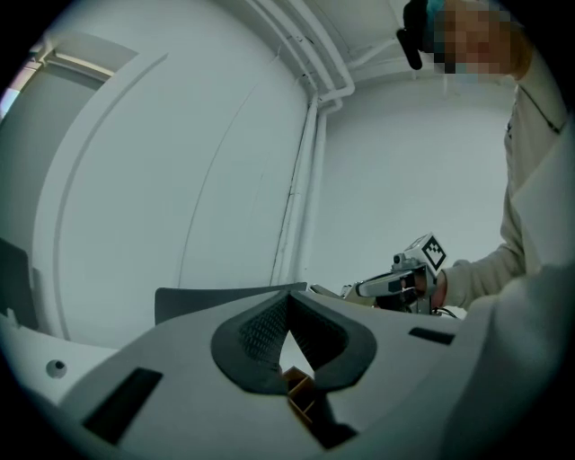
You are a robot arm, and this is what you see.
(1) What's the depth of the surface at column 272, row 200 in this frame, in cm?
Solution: 79.3
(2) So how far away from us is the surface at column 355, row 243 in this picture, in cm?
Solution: 96.8
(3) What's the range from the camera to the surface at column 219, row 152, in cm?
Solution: 51.7
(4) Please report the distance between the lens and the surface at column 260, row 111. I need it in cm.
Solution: 65.5
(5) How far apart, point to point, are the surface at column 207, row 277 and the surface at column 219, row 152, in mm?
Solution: 546
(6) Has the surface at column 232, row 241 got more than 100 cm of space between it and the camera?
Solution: No.
